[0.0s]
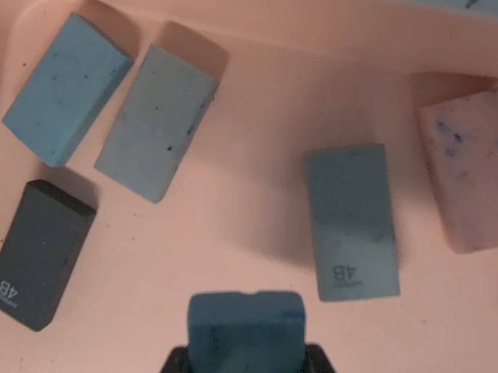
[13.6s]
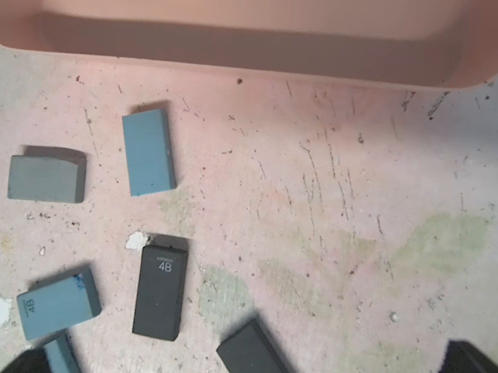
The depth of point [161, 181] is 23.0 centimeters.
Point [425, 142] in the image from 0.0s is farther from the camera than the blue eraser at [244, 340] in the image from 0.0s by 4.3 centimeters.
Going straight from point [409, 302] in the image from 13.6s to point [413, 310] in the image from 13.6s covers 0.4 centimeters.
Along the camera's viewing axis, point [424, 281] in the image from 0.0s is 14.6 centimeters out.
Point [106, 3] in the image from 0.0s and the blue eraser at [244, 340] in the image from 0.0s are 11.6 centimeters apart.
